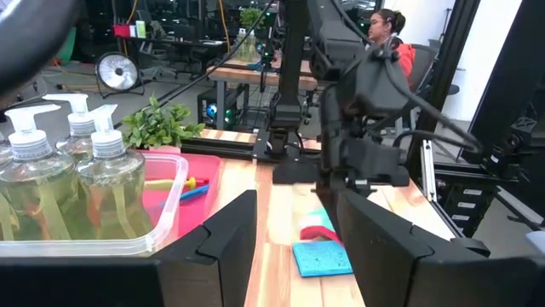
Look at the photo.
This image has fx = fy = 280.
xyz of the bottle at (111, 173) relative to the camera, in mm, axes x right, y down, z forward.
[-157, 17, 263]
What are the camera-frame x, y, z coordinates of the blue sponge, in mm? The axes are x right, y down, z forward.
[73, 158, 434]
